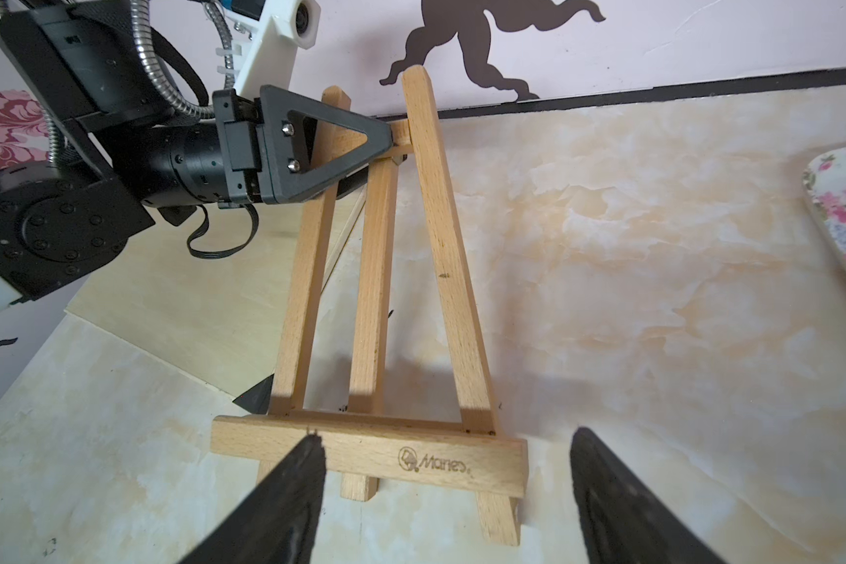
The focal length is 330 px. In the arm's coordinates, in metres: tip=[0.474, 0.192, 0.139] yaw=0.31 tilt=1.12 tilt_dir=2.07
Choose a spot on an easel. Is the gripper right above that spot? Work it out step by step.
Easel: pixel (450, 265)
Spot straight below the gripper: (503, 475)
Offset right in the picture ~ -0.017 m
Offset up in the picture ~ 0.092 m
Picture right, in the arm's axes = (cos(yaw), sin(yaw)) = (cos(0.31), sin(0.31)) = (0.952, 0.305)
Picture up, in the arm's axes = (-sin(yaw), cos(yaw)) = (-0.305, 0.952)
Move = offset right * picture right + offset up * picture up = -0.017 * (0.952, 0.305) + 0.092 * (-0.305, 0.952) = (-0.044, 0.082) m
Target = tip + move = (0.474, 0.192) + (-0.044, 0.082) = (0.430, 0.274) m
Length of the move = sqrt((-0.044)**2 + 0.082**2) = 0.093 m
Lined up (within 0.02 m)? 0.093 >= 0.02, so no
